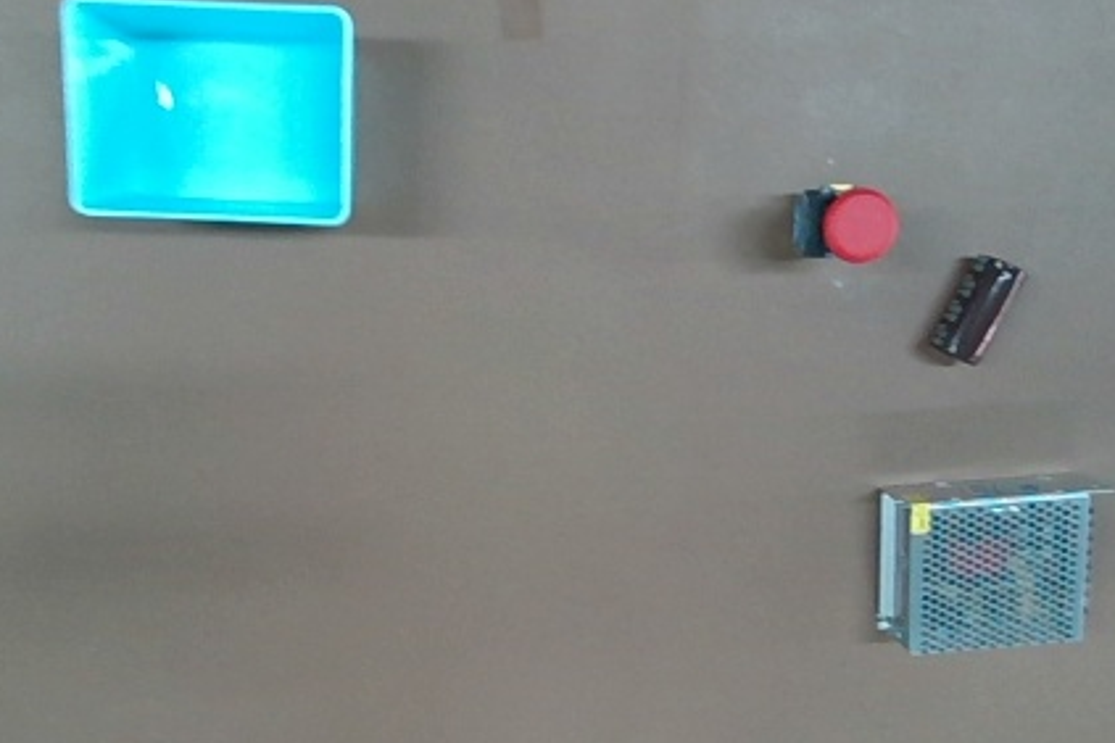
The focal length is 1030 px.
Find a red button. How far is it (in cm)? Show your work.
Location: (860, 225)
Endpoints: (823, 225), (900, 225)
Apparent size = 900 − 823 = 77 px
True size ≈ 4.1 cm
Distance from the camera = focal length × true size / apparent size = 1030 × 4.1 / 77 = 54.8 cm
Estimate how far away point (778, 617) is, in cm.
66.2
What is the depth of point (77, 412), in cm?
62.5
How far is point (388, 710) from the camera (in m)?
0.672
